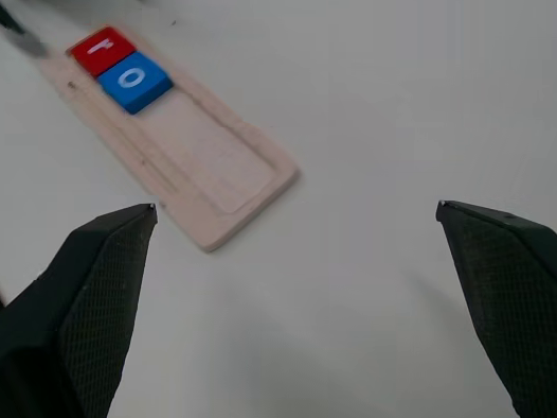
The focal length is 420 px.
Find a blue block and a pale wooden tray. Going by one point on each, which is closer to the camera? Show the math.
Blue block: at (137, 80), depth ≈ 23.9 cm
Pale wooden tray: at (212, 168), depth ≈ 20.8 cm
Compare the depths: 20.8 < 23.9
Closer: pale wooden tray
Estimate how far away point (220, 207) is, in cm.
19.6
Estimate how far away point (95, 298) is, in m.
0.067
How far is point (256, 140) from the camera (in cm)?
21.5
